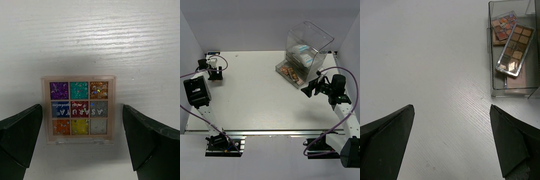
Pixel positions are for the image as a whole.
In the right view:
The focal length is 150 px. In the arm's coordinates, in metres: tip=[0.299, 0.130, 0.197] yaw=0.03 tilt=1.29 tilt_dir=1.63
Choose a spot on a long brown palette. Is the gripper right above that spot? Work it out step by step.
Long brown palette: pixel (515, 49)
Where the gripper would land: (465, 132)
Error right in the picture ≈ 0.120 m
Error up in the picture ≈ 0.176 m
Picture right, in the arm's axes = (cos(yaw), sin(yaw)) = (cos(0.03), sin(0.03)) = (1.000, 0.030)
Picture up, in the arm's axes = (-sin(yaw), cos(yaw)) = (-0.030, 1.000)
Move = error right × picture right + error up × picture up = 0.120 × (1.000, 0.030) + 0.176 × (-0.030, 1.000) = (0.115, 0.180) m
Target = tip + move = (0.299, 0.130) + (0.115, 0.180) = (0.414, 0.310) m
Length of the move = √(0.115² + 0.180²) = 0.214 m
Lined up (within 0.02 m)? 0.214 ≥ 0.02, so no
